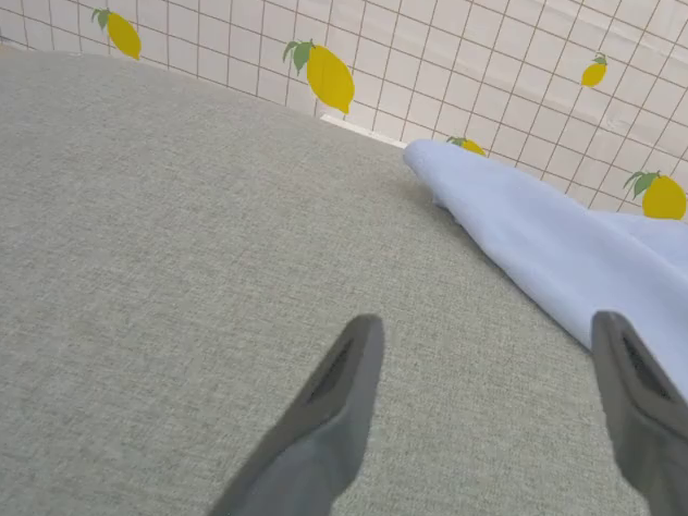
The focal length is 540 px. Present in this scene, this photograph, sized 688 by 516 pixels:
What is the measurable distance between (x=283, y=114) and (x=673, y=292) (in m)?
0.299

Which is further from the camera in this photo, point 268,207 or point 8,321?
point 268,207

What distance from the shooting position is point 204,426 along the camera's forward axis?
0.188 m

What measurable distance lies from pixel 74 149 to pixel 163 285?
0.118 meters

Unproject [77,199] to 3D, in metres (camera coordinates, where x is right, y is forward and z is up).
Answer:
(-0.119, 0.276, 0.026)

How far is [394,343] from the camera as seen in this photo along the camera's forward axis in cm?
22.8

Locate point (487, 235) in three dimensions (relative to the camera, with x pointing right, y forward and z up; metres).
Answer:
(0.078, 0.285, 0.013)

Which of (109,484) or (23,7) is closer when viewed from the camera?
(109,484)

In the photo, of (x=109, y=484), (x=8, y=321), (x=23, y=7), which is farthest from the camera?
(x=23, y=7)

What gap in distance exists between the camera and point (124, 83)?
0.404m

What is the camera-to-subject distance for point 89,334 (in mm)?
213

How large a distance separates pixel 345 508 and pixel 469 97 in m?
0.783

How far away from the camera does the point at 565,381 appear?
22.1 cm

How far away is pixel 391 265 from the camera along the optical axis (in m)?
0.271

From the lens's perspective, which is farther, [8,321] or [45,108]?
[45,108]

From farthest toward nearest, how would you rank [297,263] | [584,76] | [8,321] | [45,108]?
[584,76] → [45,108] → [297,263] → [8,321]

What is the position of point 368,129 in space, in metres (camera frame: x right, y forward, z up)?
(0.044, 0.929, 0.220)

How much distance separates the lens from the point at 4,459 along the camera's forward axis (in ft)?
0.564

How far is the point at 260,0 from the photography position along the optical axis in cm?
87.6

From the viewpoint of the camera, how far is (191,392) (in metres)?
0.198

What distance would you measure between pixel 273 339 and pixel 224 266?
0.048 meters

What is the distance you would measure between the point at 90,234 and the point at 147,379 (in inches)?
3.43

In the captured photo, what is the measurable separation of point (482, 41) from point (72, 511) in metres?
0.800
